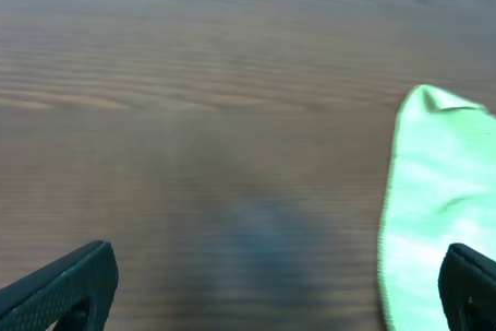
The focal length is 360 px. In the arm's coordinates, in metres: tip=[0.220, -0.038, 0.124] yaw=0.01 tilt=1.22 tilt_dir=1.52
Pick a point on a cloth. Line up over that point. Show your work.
Cloth: at (492, 190)
Where the gripper would land: below the image
Error right in the image ~ 0.214 m
Error up in the image ~ 0.137 m
Image right, in the arm's axes = (cos(yaw), sin(yaw)) = (cos(0.01), sin(0.01)) = (1.000, 0.010)
Image up, in the arm's axes = (-sin(yaw), cos(yaw)) = (-0.010, 1.000)
Move = error right * image right + error up * image up = 0.214 * (1.000, 0.010) + 0.137 * (-0.010, 1.000) = (0.213, 0.139) m
New position = tip + move = (0.220, -0.038) + (0.213, 0.139) = (0.433, 0.101) m
Length of the move = sqrt(0.213**2 + 0.139**2) = 0.254 m
Already lined up (within 0.02 m)? 0.254 >= 0.02, so no
